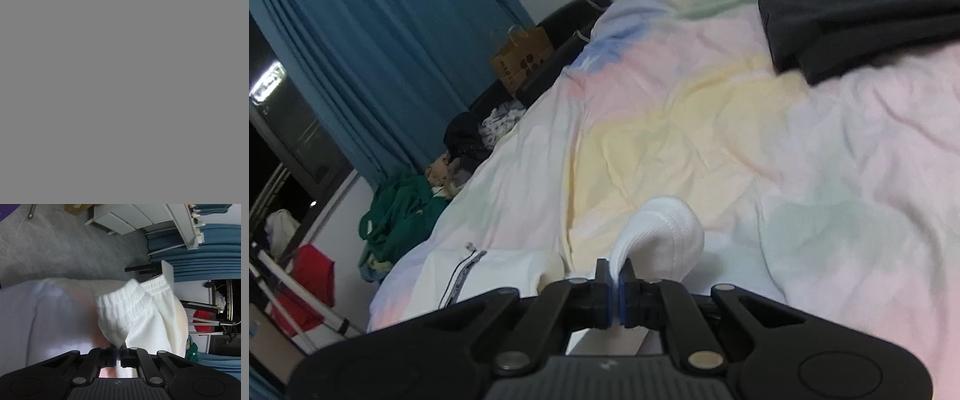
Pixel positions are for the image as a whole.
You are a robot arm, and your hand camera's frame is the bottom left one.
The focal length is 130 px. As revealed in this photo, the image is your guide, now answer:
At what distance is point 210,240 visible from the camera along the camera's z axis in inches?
56.16

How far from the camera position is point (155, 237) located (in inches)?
73.81

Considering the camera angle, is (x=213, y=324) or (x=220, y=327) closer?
(x=213, y=324)

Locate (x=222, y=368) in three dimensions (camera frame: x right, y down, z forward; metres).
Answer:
(1.625, 1.004, 1.363)

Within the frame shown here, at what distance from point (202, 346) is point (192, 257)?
4.560ft

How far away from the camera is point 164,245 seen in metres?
1.814

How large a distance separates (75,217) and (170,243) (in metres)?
1.433

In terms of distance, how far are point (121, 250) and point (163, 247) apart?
817 millimetres

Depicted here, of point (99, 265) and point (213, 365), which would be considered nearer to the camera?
point (99, 265)

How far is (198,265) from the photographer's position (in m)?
1.603

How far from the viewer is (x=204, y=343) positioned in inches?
65.72

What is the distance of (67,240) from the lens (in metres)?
0.862

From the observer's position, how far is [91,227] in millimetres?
1045

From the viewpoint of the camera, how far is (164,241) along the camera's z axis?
181.2 cm

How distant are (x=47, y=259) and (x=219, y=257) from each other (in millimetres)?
2052

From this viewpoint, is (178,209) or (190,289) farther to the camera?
(190,289)

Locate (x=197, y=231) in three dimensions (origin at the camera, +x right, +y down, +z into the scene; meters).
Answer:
(0.978, -0.922, 1.287)
